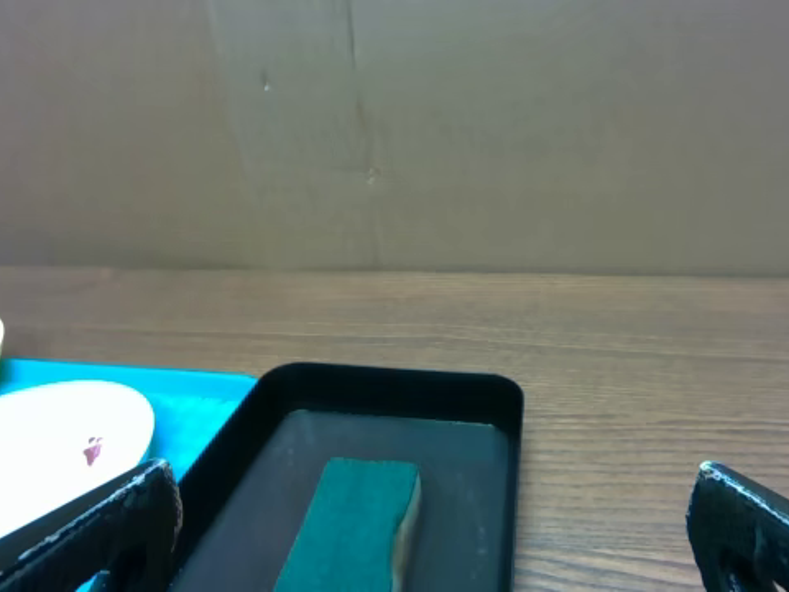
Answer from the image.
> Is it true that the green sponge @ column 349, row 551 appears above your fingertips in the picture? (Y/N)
N.
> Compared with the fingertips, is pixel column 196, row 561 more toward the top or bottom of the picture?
Bottom.
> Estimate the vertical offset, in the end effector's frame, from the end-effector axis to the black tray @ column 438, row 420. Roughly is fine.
Down: 7 inches.
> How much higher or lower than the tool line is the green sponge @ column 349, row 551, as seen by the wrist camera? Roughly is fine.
Down: 6 inches.
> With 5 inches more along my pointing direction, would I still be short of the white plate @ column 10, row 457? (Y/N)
Y.
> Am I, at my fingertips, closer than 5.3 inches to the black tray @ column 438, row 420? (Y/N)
N.
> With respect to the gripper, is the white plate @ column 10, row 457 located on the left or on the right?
Left.
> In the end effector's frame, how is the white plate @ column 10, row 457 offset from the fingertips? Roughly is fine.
Left: 12 inches; down: 7 inches; forward: 9 inches.
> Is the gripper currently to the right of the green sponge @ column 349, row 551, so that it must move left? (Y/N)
Y.
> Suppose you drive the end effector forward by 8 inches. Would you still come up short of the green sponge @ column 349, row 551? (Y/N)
N.
